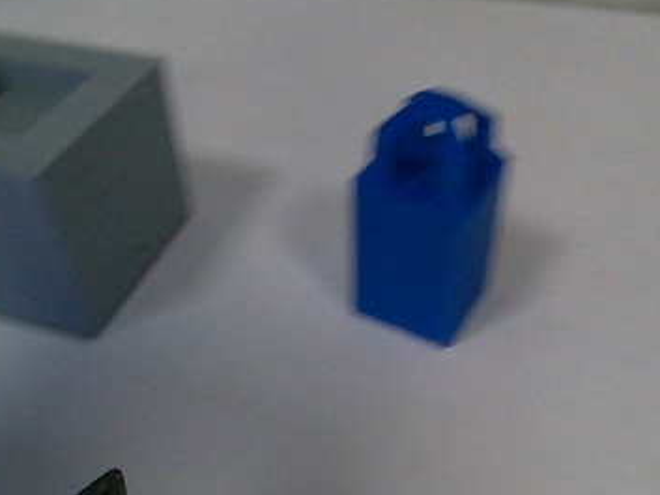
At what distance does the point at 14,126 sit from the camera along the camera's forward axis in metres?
0.306

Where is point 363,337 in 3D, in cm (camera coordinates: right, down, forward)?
(1.4, 3.7, 30.7)

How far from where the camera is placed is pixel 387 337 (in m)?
0.306

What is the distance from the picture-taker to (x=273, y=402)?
28.0 centimetres

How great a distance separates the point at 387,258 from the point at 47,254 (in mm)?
127

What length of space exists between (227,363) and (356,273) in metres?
0.063

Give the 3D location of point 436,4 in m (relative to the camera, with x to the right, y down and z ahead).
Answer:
(0.080, -0.180, 0.572)

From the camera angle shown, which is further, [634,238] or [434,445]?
[634,238]

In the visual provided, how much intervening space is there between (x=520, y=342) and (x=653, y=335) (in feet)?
0.187

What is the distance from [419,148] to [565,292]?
0.106m

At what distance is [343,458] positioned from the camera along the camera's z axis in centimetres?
25.9

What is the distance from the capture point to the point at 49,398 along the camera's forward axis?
0.936 feet

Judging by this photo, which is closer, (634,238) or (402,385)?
(402,385)

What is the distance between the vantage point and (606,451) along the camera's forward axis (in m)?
0.257

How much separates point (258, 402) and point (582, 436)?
0.121 meters

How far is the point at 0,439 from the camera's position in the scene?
271mm

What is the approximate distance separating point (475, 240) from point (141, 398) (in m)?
0.140

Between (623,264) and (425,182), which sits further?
(623,264)

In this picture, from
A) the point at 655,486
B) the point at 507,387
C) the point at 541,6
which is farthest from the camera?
the point at 541,6

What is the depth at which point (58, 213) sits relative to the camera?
271 mm

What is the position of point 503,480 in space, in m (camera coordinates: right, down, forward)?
(0.060, 0.081, 0.250)

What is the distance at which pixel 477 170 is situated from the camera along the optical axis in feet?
0.875

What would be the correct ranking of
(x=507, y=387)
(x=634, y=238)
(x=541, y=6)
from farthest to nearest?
(x=541, y=6) → (x=634, y=238) → (x=507, y=387)
